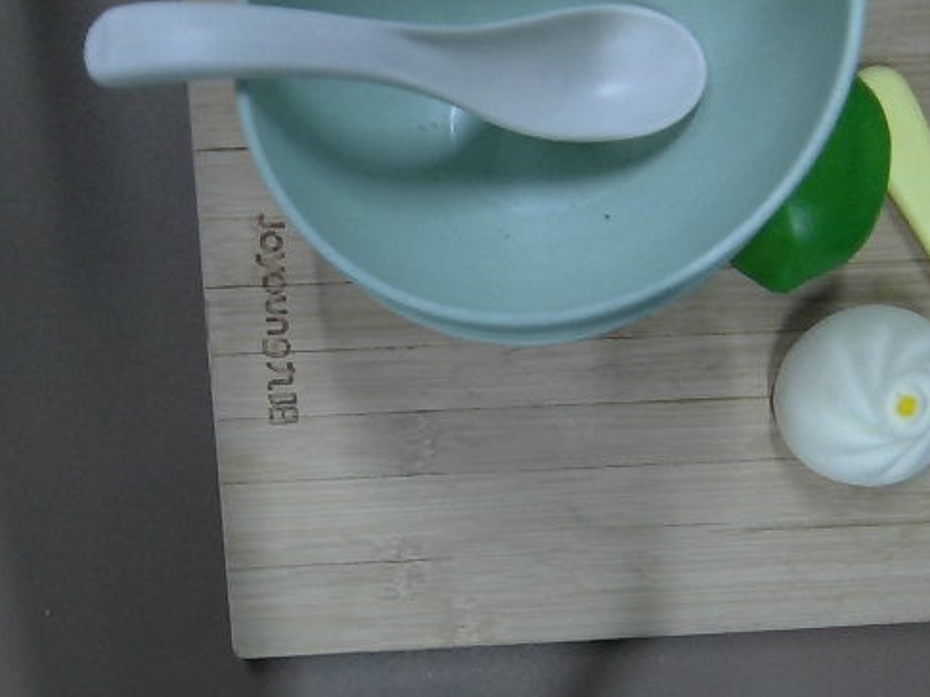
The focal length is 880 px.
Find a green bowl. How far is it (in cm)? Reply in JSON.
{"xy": [494, 236], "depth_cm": 23.9}
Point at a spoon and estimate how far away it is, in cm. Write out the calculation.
Location: (599, 73)
Endpoints: (88, 70), (705, 73)
Apparent span = √((705 − 88)² + (73 − 70)²) = 617 px
Actual span ≈ 15.0 cm
Distance from the camera = focal length × actual span / apparent span = 880 × 15.0 / 617 = 21.4 cm
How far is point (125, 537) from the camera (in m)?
0.32
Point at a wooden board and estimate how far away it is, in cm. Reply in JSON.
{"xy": [456, 494], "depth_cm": 31.0}
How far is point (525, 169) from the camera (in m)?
0.24
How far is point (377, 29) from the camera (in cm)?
20.5
